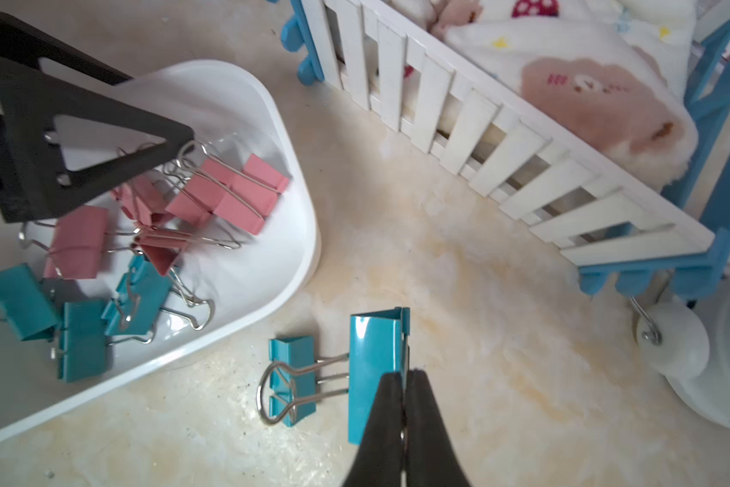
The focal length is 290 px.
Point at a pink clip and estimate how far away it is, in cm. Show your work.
Location: (142, 199)
Edge pixels: (126, 214), (160, 191)
Size in the image = √((160 − 126)² + (214 − 191)²) = 41 px
True size ≈ 3.0 cm
Distance = focal length × true size / size in the image = 290 × 3.0 / 41 = 21.2 cm
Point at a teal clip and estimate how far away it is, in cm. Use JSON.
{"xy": [130, 312], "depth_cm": 20.0}
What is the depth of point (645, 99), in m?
0.160
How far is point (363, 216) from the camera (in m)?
0.244
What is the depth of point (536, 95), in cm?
16.6
